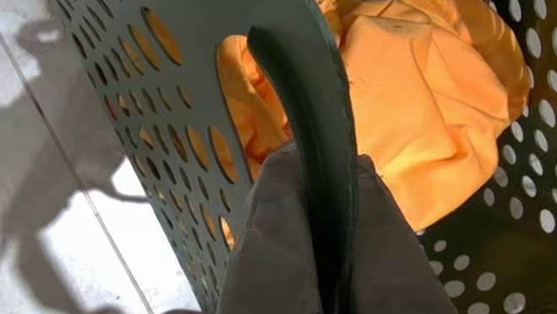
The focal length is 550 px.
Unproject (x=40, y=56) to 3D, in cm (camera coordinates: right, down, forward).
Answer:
(-19.9, -8.3, 45.9)

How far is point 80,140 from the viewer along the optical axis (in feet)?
1.552

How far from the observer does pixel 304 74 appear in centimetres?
10.1

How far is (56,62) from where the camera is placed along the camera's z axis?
463 millimetres

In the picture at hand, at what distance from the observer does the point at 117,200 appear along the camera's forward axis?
48.7 centimetres

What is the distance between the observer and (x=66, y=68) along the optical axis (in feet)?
1.530

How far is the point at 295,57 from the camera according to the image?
4.10 inches

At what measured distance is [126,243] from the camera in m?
0.491

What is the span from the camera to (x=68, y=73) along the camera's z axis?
46.7 centimetres

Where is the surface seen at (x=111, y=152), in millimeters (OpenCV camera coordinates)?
(-149, -3, 483)

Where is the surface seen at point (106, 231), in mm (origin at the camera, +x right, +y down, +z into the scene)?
(-156, 67, 486)

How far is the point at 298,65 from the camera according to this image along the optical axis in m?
0.103
